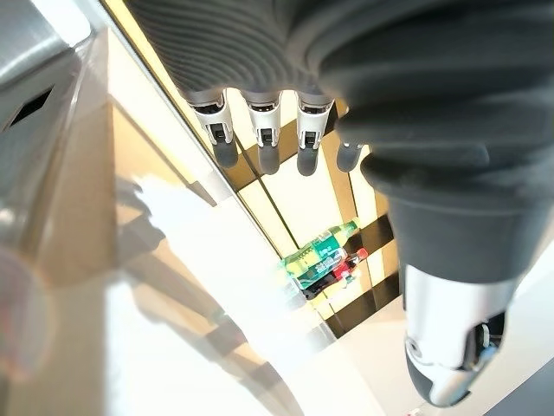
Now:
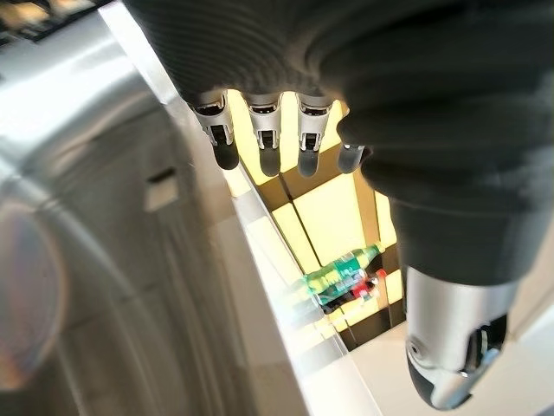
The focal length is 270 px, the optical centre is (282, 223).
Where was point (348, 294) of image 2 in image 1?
[329, 276]
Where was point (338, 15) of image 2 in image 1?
on the gripper
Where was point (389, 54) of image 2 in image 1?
on the gripper
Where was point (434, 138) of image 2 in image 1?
on the gripper
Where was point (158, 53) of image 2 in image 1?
on the gripper
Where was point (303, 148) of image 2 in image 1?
on the gripper
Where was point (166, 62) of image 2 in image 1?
on the gripper
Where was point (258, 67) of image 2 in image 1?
on the gripper
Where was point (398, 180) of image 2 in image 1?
on the gripper
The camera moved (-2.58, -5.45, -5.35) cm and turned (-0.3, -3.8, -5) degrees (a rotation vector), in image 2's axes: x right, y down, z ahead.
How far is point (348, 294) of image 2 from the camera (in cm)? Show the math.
Match in image 1: (329, 276)
Lens distortion: small
With the camera's turn undone = (329, 276) rotated by (0.3, 3.8, 5) degrees = (343, 280)
Disparity in y = 280 - 294 = -14 px
Pixels from centre = 280 - 223 = 57 px
Depth = (focal length * move down - pixels from centre * move ahead) / disparity = (270 * (-5.45) - 57 * (-5.35)) / (-14) = (-1471.5 - (-304.95)) / (-14) = -1166.55 / (-14) = 83.3 cm
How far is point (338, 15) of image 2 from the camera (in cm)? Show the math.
Match in image 1: it moves with the camera, so can't triangulate
Depth: about 5.1 cm
